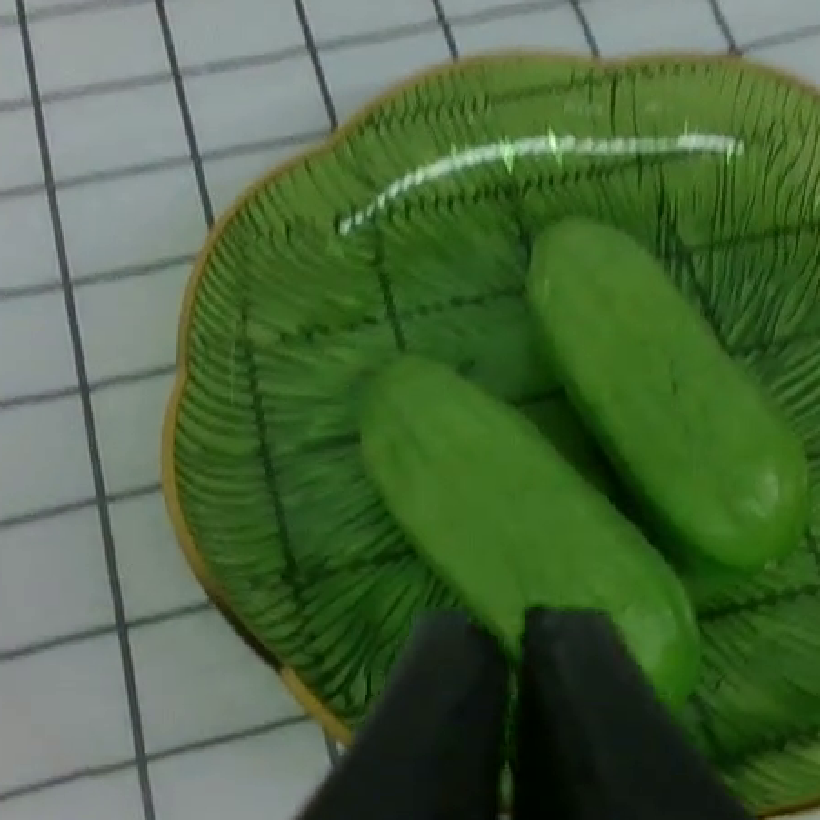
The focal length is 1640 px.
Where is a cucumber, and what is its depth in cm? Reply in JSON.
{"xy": [706, 450], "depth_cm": 42.1}
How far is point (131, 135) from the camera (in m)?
0.546
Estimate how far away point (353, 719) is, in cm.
40.0
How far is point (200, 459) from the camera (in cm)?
44.3
